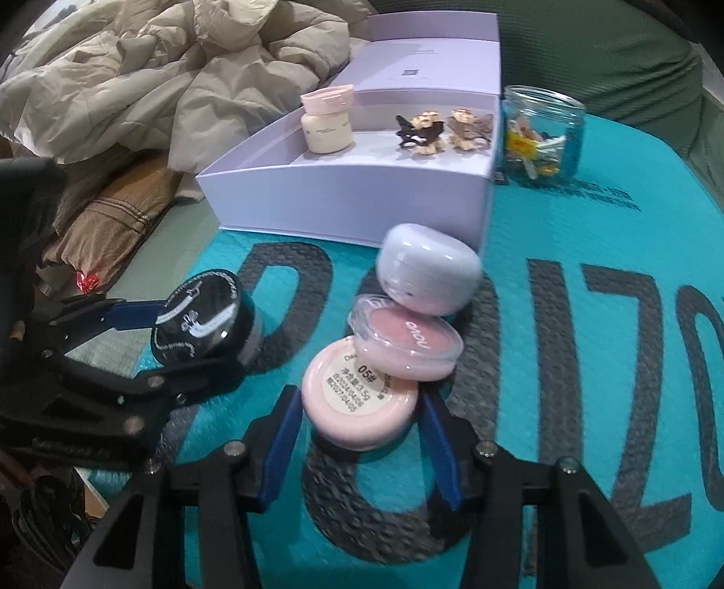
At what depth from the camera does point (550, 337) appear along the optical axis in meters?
0.128

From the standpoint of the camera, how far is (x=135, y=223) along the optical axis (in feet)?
0.961

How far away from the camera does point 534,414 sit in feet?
0.352

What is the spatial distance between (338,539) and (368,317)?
0.096 metres

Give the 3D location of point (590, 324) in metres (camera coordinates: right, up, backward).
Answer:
(0.128, -0.014, -0.126)

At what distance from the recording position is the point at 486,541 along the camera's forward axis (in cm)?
3.9

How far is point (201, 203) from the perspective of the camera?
32.3 cm

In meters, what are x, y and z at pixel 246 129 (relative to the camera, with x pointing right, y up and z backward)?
(-0.150, 0.220, -0.321)

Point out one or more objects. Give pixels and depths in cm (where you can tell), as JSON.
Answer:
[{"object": "pale earbud case", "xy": [428, 277], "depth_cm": 12.2}, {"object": "beige jacket", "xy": [148, 82]}, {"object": "pink compact", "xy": [362, 405], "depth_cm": 10.6}, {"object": "clear-lidded blush pot", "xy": [404, 343]}]

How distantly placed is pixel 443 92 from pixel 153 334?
0.350 metres

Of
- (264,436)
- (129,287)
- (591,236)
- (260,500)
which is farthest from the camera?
(129,287)

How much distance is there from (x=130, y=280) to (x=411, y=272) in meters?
0.316

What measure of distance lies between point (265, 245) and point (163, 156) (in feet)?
1.027

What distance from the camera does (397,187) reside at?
0.477ft

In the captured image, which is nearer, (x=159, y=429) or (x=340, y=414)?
(x=159, y=429)

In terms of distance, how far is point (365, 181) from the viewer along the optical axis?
0.151 meters

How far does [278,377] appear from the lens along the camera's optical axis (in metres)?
0.144

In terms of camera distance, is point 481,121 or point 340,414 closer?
point 340,414
